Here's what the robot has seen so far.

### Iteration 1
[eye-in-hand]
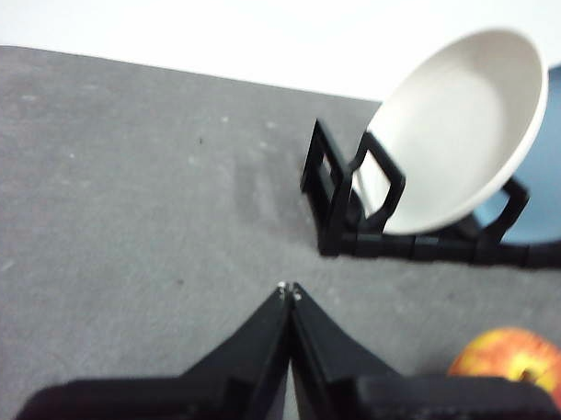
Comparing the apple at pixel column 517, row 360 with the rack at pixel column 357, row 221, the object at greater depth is the rack.

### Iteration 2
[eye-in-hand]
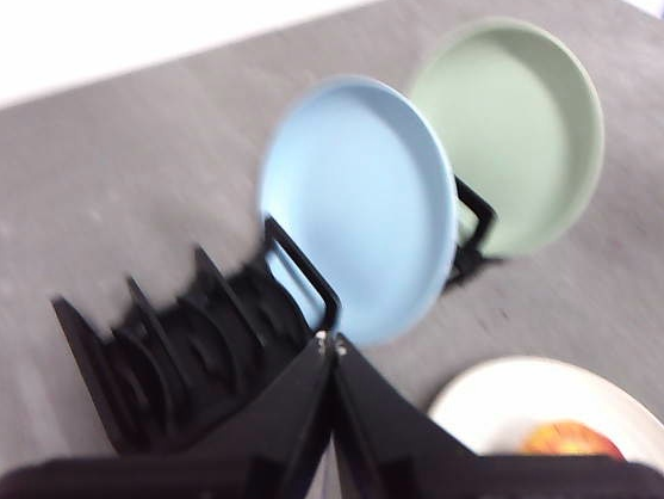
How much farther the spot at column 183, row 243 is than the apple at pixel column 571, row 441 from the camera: 17.9 cm.
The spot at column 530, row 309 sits 50.4 cm from the camera.
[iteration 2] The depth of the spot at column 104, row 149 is 61.6 cm.
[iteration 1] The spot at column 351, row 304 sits 32.0 cm from the camera.
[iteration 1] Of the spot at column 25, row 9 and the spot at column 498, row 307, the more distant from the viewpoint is the spot at column 25, row 9.
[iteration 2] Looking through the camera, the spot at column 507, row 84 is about 48.6 cm away.
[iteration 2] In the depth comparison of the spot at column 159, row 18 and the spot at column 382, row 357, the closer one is the spot at column 382, row 357.
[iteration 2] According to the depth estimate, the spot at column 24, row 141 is 61.8 cm from the camera.
